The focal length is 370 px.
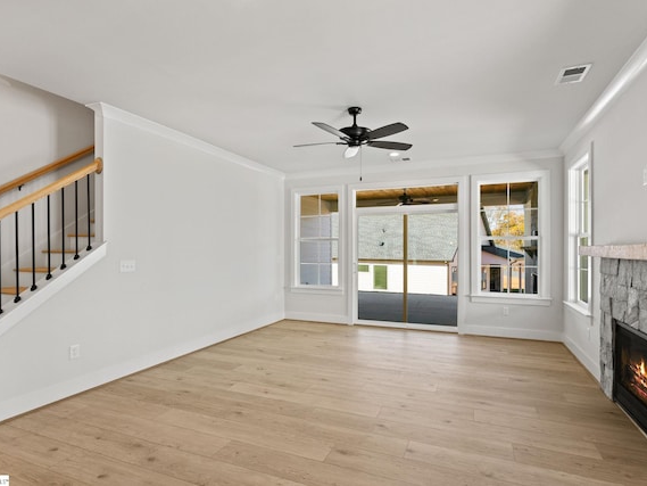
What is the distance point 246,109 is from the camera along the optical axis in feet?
11.8

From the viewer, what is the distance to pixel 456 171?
5.36 meters

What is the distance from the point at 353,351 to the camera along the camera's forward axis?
4.50 m

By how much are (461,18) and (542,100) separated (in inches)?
64.0

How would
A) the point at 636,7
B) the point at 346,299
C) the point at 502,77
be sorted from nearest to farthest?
the point at 636,7
the point at 502,77
the point at 346,299

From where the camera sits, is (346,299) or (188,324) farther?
(346,299)

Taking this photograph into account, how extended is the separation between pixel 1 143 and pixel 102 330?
1997 mm

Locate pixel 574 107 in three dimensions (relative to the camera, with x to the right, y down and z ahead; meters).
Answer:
(2.38, -1.28, 3.35)

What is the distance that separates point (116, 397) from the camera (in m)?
3.19

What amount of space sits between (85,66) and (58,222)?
6.34ft

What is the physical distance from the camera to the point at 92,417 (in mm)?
2827

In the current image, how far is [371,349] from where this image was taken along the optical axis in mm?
4543

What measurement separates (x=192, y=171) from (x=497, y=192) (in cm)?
420

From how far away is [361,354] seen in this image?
4.35 m

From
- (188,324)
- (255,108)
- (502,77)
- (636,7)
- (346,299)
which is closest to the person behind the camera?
(636,7)

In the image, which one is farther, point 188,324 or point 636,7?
point 188,324

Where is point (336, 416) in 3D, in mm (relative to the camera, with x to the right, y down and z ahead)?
(98, 1308, 2769)

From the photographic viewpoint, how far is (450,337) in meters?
5.13

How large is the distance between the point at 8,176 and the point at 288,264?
12.7ft

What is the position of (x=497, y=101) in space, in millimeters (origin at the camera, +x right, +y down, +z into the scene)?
(1596, -1290, 3285)

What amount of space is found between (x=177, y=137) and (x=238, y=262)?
1.89 metres

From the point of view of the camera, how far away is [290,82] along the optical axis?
2981mm

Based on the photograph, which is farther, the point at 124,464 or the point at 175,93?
the point at 175,93
